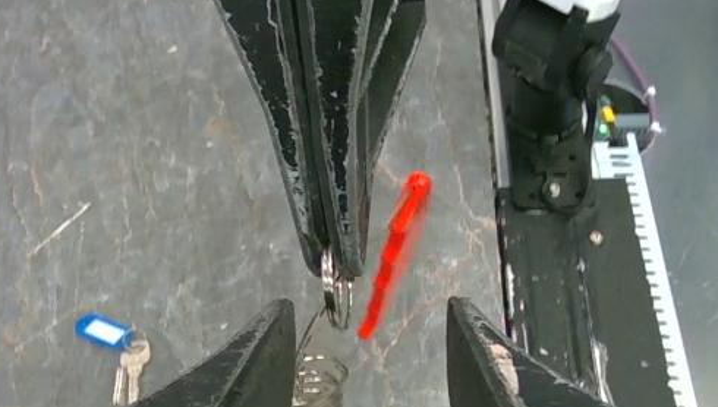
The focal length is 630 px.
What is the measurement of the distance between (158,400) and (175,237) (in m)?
0.490

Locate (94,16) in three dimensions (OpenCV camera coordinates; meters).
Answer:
(-0.298, -0.211, 0.731)

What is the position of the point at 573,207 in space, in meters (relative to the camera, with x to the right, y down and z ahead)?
(0.181, 0.003, 0.530)

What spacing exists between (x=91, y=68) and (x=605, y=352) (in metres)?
0.578

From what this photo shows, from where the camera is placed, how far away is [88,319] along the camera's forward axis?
1.696 feet

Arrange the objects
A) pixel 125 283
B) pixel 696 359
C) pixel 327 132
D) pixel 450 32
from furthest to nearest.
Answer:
pixel 450 32 → pixel 125 283 → pixel 696 359 → pixel 327 132

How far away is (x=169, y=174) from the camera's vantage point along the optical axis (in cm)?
59.8

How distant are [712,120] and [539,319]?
0.267 meters

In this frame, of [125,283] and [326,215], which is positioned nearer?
[326,215]

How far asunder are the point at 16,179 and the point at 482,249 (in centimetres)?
44.2

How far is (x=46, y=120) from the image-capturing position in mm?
650

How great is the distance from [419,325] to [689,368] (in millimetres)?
203

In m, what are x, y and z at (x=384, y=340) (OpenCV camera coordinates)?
(0.020, 0.107, 0.492)

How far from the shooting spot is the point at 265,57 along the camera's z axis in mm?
126

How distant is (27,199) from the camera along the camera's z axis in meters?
0.597

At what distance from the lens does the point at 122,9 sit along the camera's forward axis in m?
0.734

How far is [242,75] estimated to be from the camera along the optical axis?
0.660 m

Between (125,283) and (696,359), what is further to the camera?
(125,283)

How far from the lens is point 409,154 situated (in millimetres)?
588

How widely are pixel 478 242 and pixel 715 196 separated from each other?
0.688 ft

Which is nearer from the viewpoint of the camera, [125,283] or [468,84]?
[125,283]

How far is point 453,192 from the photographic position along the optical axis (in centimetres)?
56.2

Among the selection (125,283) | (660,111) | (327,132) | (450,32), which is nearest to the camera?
(327,132)
